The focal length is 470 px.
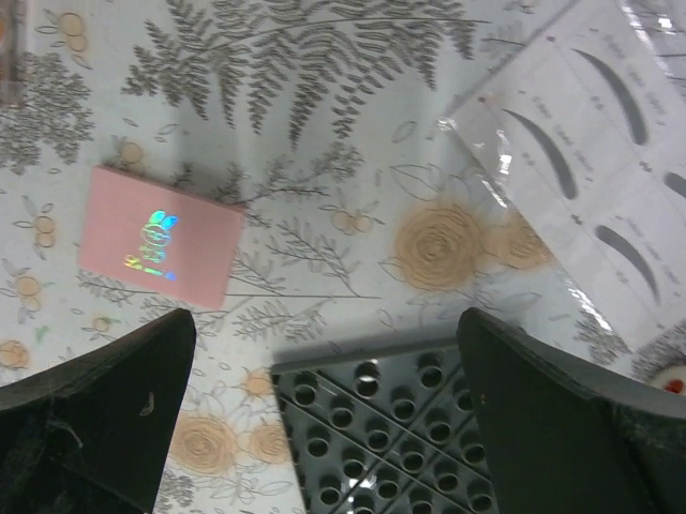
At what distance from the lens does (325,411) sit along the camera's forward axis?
24.2 cm

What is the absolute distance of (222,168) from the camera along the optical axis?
218 millimetres

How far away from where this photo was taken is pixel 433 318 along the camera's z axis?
23.4 cm

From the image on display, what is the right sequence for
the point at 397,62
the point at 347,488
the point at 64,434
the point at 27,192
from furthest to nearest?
the point at 347,488 → the point at 27,192 → the point at 397,62 → the point at 64,434

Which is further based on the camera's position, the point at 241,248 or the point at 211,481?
the point at 211,481

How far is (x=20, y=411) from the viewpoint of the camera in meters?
0.07

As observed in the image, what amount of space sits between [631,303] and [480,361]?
0.14m

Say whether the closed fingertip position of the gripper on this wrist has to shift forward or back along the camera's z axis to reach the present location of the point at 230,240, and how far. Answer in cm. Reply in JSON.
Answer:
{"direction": "forward", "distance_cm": 6.8}

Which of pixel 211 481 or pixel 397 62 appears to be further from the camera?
pixel 211 481

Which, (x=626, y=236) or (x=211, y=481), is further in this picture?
(x=211, y=481)

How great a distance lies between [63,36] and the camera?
0.20m

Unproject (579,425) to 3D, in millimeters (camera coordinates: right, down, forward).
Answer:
(40, 28, 79)

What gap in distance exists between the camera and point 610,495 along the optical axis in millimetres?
70

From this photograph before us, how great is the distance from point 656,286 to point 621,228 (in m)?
0.04

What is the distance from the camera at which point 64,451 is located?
76 millimetres

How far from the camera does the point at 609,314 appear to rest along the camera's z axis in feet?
0.75

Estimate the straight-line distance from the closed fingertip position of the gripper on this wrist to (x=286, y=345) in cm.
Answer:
9.8

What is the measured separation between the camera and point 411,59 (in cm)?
20.2

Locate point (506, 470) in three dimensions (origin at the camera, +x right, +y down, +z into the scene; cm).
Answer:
(3.9, 5.1, 11.1)

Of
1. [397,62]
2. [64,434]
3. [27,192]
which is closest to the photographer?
[64,434]

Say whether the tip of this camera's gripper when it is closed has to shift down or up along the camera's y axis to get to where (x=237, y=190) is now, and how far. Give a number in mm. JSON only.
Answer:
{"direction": "up", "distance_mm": 52}

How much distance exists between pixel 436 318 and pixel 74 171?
19.2 cm

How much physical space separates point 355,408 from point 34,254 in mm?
184

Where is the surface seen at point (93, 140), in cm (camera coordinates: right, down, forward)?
(-11.9, -5.5, 21.6)

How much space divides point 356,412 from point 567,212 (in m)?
0.14

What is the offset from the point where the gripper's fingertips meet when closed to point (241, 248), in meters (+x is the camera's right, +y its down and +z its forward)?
(-0.044, -0.024, 0.078)

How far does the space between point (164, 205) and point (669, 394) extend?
0.649ft
